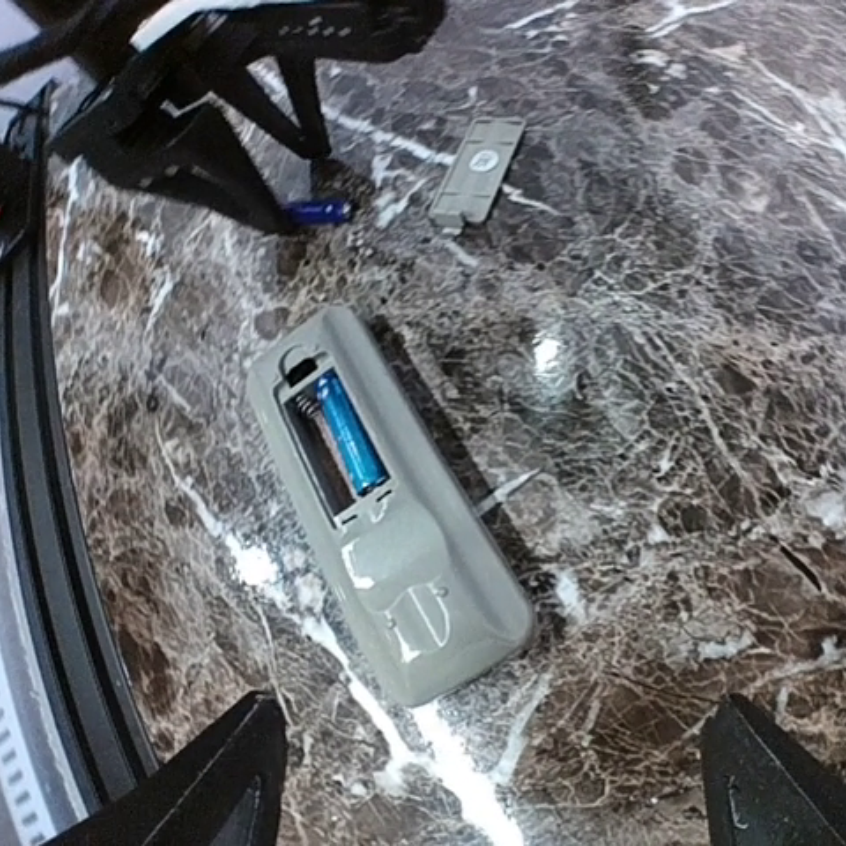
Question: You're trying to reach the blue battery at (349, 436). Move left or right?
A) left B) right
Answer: A

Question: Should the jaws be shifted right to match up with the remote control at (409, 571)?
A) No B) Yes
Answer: A

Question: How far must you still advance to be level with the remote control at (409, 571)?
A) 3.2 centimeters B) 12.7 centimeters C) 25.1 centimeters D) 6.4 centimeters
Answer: D

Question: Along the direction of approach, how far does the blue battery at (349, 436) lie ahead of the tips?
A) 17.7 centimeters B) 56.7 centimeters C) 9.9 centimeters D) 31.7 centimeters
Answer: C

